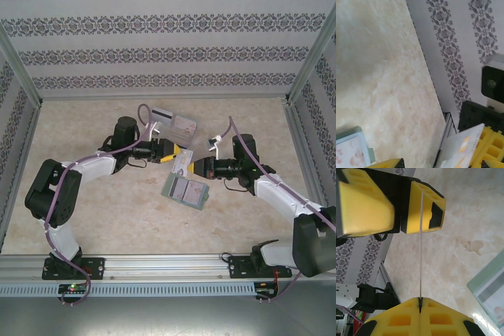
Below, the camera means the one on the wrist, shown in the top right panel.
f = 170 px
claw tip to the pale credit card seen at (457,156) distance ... 3.1 cm
